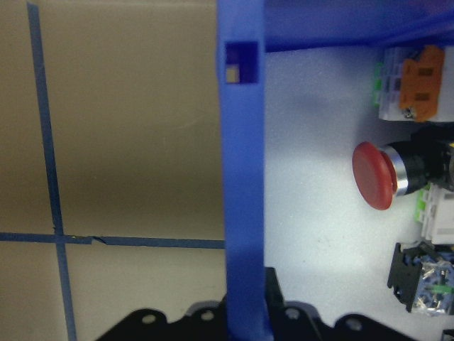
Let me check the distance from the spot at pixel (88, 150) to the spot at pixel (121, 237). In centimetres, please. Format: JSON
{"estimate_cm": 9.8}
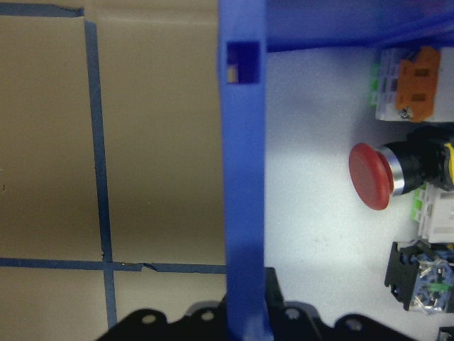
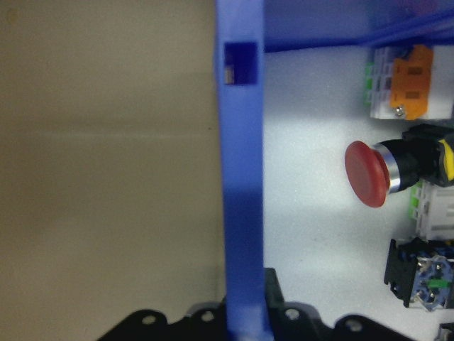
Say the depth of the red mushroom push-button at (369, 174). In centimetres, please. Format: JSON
{"estimate_cm": 17.7}
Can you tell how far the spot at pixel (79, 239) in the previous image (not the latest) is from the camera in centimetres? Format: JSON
{"estimate_cm": 32.9}
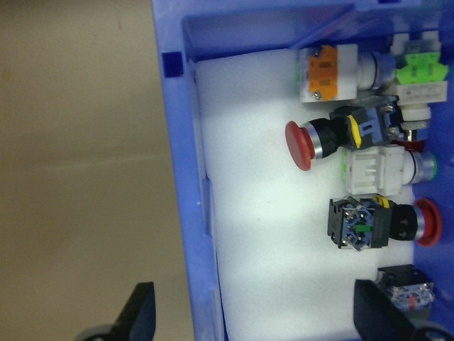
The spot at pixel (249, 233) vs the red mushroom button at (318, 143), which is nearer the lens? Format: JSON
{"estimate": "red mushroom button at (318, 143)"}
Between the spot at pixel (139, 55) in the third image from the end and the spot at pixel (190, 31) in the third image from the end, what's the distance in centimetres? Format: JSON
{"estimate_cm": 4.9}
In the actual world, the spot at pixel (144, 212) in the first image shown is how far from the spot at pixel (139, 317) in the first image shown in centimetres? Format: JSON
{"estimate_cm": 24.1}
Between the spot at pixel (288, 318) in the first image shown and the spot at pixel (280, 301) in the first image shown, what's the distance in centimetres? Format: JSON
{"estimate_cm": 1.3}
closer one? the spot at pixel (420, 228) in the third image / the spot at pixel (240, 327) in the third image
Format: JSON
{"estimate": "spot at pixel (240, 327) in the third image"}
